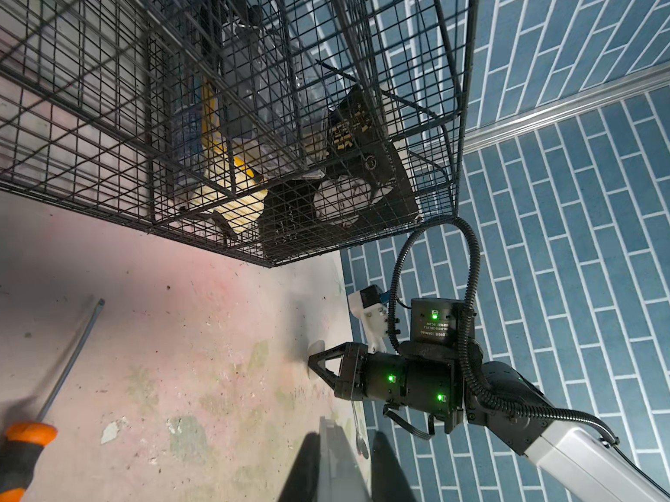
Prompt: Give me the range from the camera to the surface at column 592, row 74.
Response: Around 59.9 cm.

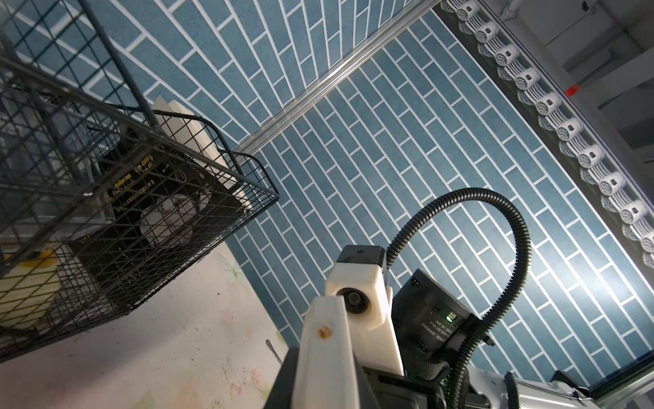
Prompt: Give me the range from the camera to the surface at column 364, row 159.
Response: Around 65.1 cm.

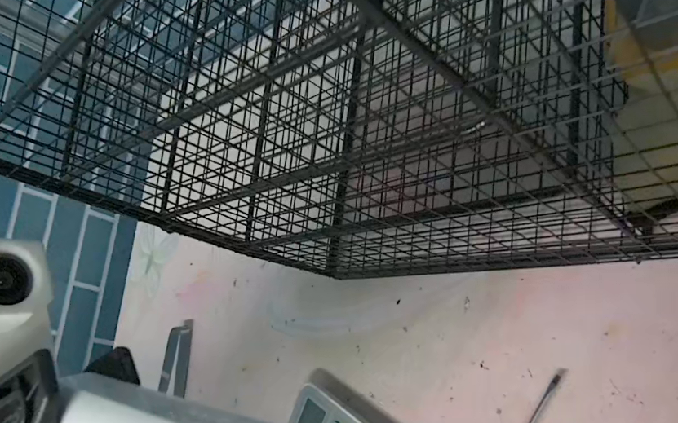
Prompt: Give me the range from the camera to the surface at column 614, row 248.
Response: Around 28.0 cm.

